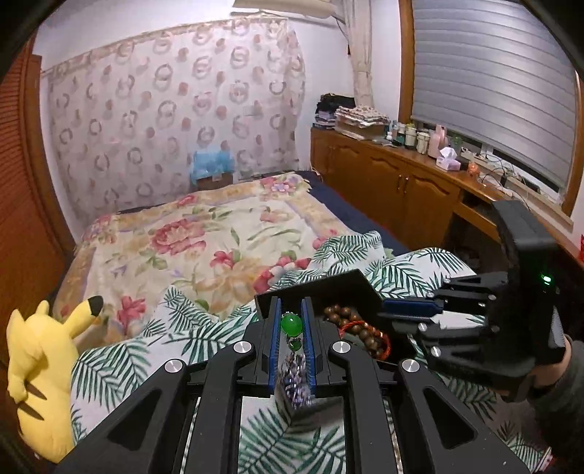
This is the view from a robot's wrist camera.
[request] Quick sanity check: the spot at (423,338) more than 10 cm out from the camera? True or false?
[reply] true
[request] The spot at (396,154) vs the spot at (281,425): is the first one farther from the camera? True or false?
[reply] true
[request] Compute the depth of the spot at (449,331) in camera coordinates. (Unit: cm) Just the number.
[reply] 12.8
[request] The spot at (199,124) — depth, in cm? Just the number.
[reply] 153.9
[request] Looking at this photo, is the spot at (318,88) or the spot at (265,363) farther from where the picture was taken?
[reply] spot at (318,88)
